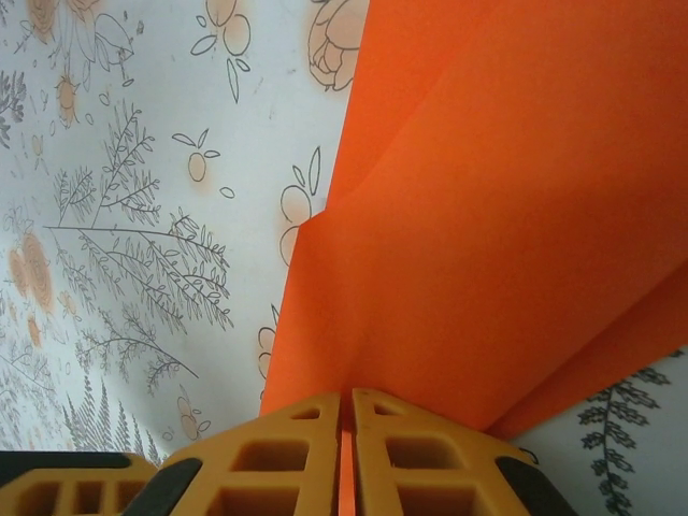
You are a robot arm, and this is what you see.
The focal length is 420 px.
Taking depth into account, the surface at 434,61 and the surface at 151,46 are 9.2 centimetres apart.
The surface at 116,381 is at a depth of 19.1 centimetres.
Going straight from the surface at 203,404 to the surface at 650,482 covers 12.4 centimetres.
Looking through the camera, the surface at 331,71 is about 8.2 centimetres away.
The surface at 89,358 appears at a camera distance of 20.9 centimetres.
The depth of the surface at 203,404 is 14.2 centimetres.
The camera sees the surface at 434,61 at a depth of 6.7 centimetres.
The camera is separated from the surface at 151,46 by 12.0 centimetres.
